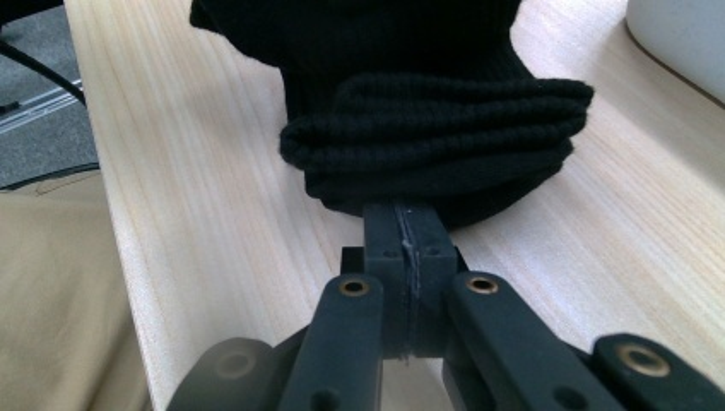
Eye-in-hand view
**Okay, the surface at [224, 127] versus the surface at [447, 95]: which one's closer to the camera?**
surface at [447, 95]

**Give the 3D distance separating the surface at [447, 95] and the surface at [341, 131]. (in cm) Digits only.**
3

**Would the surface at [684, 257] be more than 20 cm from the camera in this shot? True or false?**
false

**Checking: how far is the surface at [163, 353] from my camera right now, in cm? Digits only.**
10

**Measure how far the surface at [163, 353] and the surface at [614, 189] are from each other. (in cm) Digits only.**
15

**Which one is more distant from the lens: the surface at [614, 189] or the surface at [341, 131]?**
surface at [614, 189]

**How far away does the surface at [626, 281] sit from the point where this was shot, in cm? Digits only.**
11

